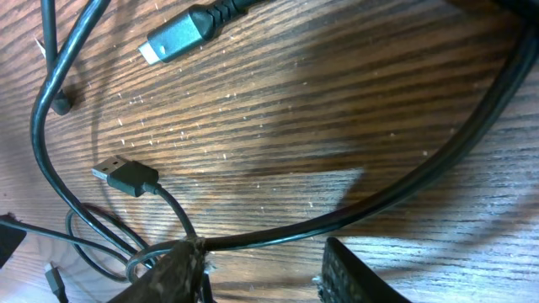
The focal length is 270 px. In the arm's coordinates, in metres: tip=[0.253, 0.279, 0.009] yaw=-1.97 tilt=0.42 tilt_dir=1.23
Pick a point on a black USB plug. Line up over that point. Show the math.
Black USB plug: at (128, 175)
Going straight down, the gripper lands at: (279, 229)
Offset right in the image ~ -0.078 m
Offset up in the image ~ 0.004 m
Image right, in the arm's axes = (cos(yaw), sin(yaw)) = (cos(-1.97), sin(-1.97)) = (-0.389, -0.921)
Image up, in the arm's axes = (-sin(yaw), cos(yaw)) = (0.921, -0.389)
Move = offset right * image right + offset up * image up = -0.078 * (-0.389, -0.921) + 0.004 * (0.921, -0.389) = (0.034, 0.070) m
Target = tip + move = (0.253, 0.279) + (0.034, 0.070) = (0.287, 0.349) m
Length of the move = sqrt(0.034**2 + 0.070**2) = 0.078 m
Lined up before the move (within 0.02 m)? 0.078 >= 0.02, so no
